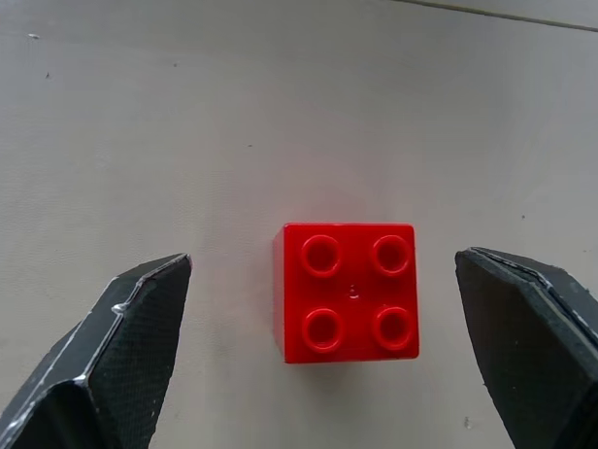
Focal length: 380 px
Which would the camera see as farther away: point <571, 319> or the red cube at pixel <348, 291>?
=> The red cube at pixel <348, 291>
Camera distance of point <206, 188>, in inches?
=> Around 5.0 in
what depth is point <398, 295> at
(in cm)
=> Around 10.2 cm
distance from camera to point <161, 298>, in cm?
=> Around 8.0 cm
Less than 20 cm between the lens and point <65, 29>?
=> Yes
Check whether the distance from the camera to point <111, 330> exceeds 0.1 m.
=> No
